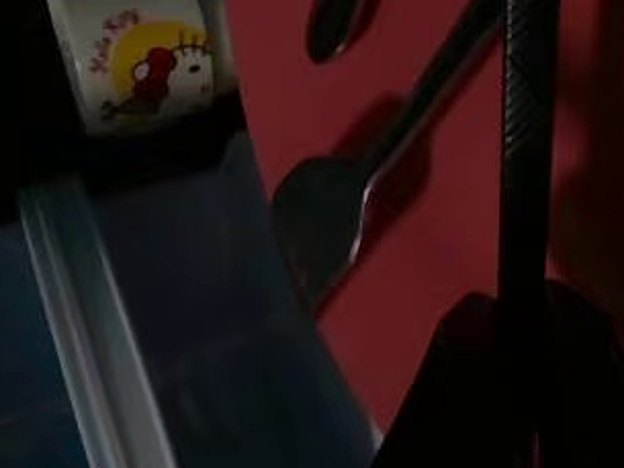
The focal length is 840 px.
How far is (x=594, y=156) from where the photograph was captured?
107mm

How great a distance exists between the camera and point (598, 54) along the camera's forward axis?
10.2 cm

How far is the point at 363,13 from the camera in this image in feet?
0.494

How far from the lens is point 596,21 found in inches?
4.00

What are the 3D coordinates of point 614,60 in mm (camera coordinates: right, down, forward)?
(38, -22, 101)

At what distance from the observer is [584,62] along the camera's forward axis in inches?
4.11

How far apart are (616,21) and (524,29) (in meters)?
0.028

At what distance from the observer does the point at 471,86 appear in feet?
0.413

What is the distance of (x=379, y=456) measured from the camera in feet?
0.250

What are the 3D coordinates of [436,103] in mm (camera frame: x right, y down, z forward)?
(19, -21, 130)

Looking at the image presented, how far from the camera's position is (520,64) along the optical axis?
79 millimetres

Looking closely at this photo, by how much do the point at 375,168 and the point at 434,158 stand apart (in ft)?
0.036

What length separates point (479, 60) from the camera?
12.0 centimetres

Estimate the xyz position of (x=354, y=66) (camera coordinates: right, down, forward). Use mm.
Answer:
(8, -32, 158)
